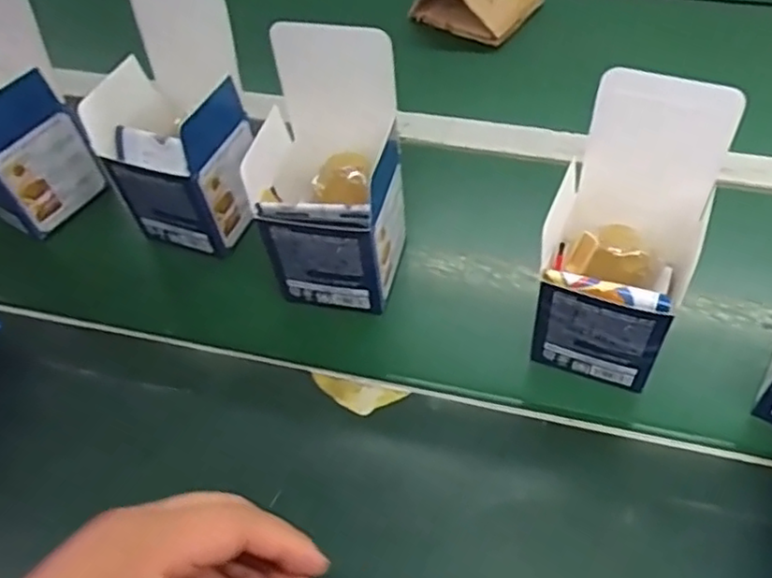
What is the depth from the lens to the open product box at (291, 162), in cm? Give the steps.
Opposite edges: (324, 25), (324, 306)
Physical span parallel to the image plane ≈ 19.8 cm
Apparent span = 306 - 25 = 281 px
Focal length ≈ 660 px
Depth = focal length * physical span / apparent span = 660 * 19.8 / 281 = 46.5 cm
